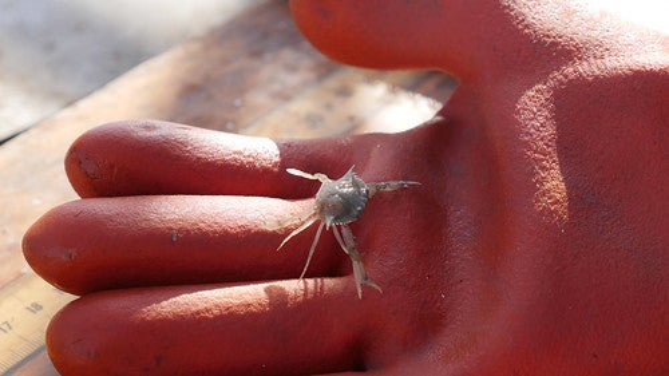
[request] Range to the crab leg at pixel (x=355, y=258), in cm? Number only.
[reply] 34.5
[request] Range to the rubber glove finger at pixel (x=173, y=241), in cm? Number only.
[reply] 33.9
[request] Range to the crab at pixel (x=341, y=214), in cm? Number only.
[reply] 35.1
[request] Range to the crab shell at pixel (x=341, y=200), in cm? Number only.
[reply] 34.5
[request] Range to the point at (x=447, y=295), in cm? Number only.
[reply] 34.1
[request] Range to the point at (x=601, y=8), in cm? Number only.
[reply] 35.3
